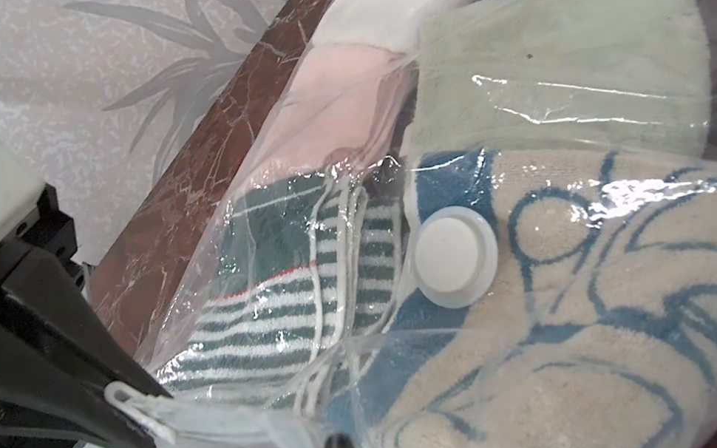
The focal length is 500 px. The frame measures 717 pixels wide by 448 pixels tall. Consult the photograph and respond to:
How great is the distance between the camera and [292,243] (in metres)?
0.355

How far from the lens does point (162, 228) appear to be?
0.666 meters

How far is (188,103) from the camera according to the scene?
0.759m

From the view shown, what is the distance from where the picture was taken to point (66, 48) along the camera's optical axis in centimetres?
64.7

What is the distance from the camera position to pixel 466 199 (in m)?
0.292

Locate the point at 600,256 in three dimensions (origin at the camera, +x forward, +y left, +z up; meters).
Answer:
(0.248, -0.113, -0.013)

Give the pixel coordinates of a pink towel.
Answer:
(347, 99)

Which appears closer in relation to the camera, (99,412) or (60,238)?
(99,412)

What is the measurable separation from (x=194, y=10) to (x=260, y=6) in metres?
0.105

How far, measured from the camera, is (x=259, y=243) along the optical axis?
0.391 metres

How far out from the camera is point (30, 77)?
2.094 feet

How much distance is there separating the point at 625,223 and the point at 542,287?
0.156ft

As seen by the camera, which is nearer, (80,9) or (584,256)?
(584,256)

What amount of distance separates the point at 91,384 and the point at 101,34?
2.062 feet

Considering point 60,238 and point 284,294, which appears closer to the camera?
point 60,238

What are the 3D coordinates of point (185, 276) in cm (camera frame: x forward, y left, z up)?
(55.4, 19.6, -5.4)

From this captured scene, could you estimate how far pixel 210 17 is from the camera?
2.380ft

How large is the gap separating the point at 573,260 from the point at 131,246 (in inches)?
24.68
